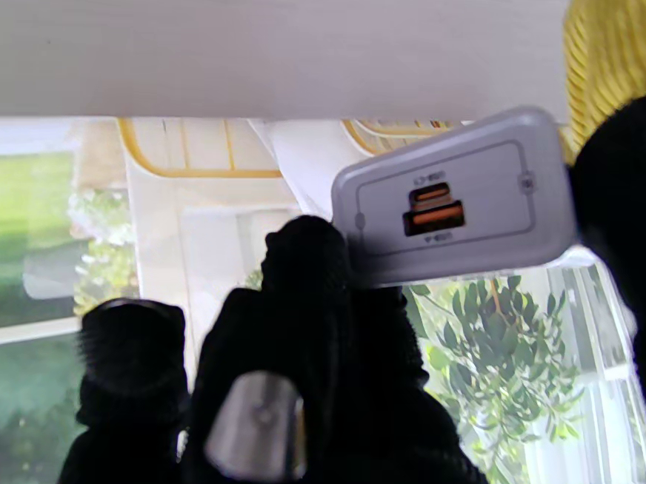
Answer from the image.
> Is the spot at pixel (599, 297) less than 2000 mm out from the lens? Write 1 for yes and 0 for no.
1
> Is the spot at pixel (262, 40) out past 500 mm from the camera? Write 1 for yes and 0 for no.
0
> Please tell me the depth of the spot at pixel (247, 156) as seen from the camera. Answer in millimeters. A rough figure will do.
Close to 483 mm.
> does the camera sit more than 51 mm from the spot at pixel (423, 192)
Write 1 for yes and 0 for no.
1
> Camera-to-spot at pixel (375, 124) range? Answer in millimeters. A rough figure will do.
About 579 mm from the camera.
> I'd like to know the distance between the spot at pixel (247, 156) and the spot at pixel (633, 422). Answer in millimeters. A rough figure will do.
approx 913 mm
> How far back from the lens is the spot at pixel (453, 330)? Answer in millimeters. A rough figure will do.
About 602 mm from the camera.
